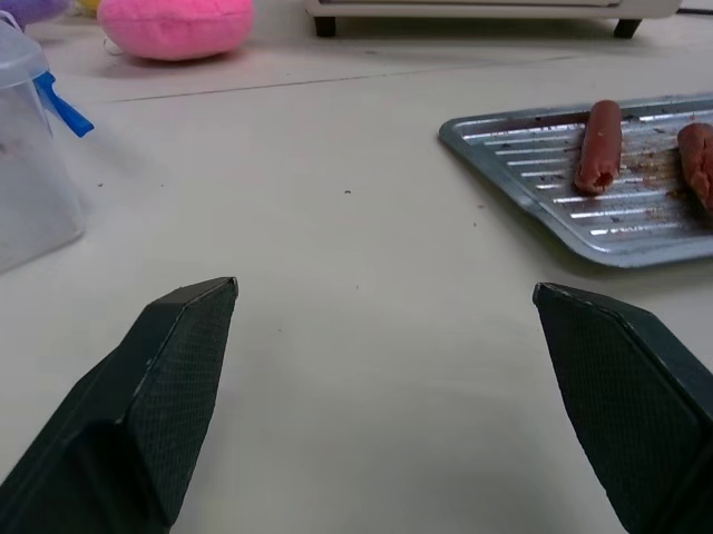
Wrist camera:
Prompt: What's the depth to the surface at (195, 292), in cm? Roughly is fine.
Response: 8 centimeters

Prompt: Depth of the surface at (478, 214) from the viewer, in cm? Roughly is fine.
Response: 18 centimeters

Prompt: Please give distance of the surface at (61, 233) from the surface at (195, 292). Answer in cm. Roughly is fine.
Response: 10 centimeters

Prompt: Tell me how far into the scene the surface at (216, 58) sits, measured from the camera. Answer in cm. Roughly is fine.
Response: 33 centimeters

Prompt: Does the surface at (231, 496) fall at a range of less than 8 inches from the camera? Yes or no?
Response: yes

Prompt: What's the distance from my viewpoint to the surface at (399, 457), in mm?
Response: 100 millimeters

